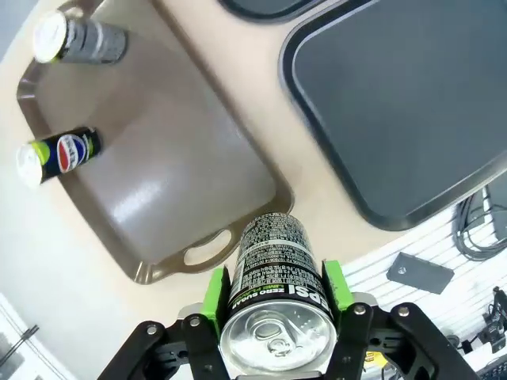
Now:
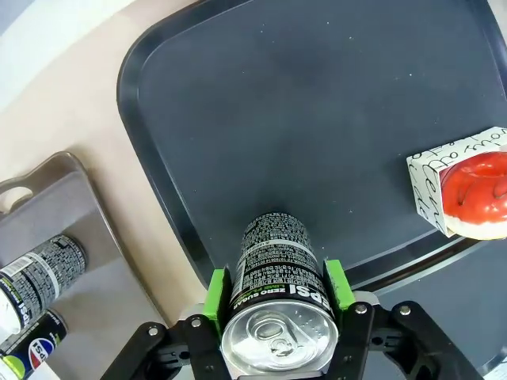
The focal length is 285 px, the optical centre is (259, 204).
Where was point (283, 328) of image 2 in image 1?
moved
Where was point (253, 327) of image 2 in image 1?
moved
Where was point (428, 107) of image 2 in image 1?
out of view
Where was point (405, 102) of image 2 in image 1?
out of view
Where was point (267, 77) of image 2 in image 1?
out of view
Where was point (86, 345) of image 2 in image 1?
[121, 156]
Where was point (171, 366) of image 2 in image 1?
on the gripper
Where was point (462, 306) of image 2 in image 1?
[470, 28]
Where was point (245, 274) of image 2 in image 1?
on the gripper
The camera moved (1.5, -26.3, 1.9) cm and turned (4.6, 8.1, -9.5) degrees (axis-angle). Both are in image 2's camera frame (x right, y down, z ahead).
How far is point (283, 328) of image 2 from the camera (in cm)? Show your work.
In image 1: it moved, so can't triangulate
Depth by eye ≈ 10.4 cm
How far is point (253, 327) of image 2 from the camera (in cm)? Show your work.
In image 1: it moved, so can't triangulate
Depth by eye ≈ 10.5 cm
